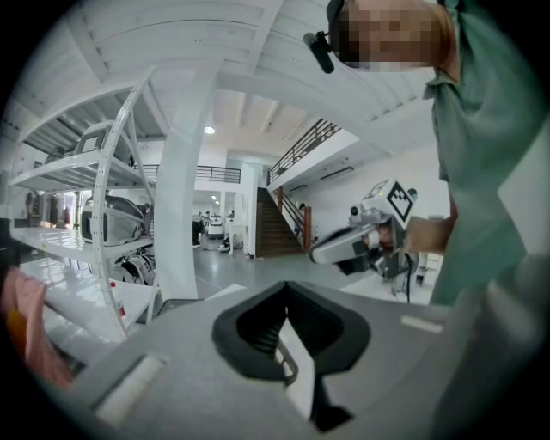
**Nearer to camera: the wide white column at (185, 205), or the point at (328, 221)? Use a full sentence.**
The wide white column at (185, 205) is closer to the camera.

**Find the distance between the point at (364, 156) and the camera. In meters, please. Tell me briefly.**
Close to 2.75 metres.

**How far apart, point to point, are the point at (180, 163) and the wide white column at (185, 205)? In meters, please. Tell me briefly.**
roughly 0.30 metres

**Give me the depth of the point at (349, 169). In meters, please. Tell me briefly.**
2.96 metres or so.

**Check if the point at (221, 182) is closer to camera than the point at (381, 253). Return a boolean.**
False

